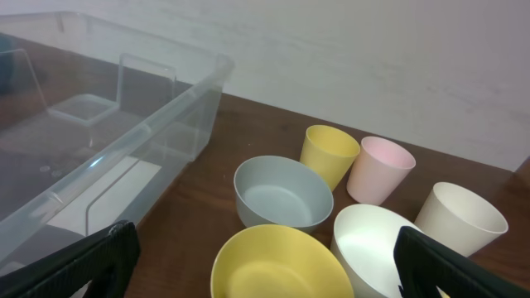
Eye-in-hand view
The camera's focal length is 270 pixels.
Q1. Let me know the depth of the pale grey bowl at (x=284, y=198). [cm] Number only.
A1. 36.3

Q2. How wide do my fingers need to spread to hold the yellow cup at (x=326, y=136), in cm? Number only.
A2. 6.8

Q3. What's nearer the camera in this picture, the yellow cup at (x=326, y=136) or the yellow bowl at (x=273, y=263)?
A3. yellow bowl

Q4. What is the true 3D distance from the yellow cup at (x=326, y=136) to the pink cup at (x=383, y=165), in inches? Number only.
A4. 3.5

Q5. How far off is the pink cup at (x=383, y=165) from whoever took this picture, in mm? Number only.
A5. 344

